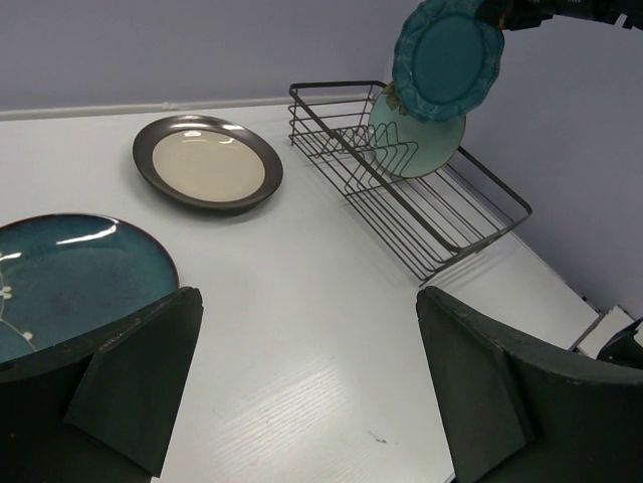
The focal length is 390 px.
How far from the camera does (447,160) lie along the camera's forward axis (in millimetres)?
696

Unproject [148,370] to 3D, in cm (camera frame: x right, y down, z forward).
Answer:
(-4.7, 3.3, 10.4)

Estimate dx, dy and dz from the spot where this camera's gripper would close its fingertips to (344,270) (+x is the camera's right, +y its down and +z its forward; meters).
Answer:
(0.034, 0.017, 0.419)

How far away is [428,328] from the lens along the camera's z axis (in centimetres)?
13.4

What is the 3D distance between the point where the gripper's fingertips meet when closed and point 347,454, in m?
0.319

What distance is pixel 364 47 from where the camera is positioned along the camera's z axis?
895 millimetres

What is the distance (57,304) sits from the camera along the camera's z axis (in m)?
0.397

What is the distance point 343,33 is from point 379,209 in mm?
417

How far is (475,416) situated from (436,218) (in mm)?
669

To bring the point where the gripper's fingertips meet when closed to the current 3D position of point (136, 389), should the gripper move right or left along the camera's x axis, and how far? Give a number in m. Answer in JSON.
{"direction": "left", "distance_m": 0.041}

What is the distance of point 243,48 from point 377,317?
1.797ft

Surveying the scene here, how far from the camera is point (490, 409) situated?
86mm

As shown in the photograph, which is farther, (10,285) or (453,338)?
(10,285)

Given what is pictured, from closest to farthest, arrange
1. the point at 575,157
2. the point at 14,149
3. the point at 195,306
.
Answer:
the point at 195,306, the point at 14,149, the point at 575,157

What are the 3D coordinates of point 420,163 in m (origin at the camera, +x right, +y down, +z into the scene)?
(0.178, -0.155, 0.726)

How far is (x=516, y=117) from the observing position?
30.77 inches

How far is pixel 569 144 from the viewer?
723mm

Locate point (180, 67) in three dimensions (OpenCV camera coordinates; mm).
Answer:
(-252, -313, 682)

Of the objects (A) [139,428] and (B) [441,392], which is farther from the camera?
(B) [441,392]

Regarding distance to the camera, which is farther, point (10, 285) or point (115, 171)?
point (115, 171)

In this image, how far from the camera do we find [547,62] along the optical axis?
715 mm

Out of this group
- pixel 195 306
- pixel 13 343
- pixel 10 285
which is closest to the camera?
pixel 195 306

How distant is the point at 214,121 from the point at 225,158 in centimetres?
8.1

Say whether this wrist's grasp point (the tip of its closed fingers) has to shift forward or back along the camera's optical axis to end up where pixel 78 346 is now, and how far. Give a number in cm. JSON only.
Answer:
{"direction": "back", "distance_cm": 6.2}

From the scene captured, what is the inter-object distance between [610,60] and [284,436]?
2.485 ft

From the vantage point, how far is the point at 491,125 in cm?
82.5

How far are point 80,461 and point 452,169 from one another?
2.956 ft
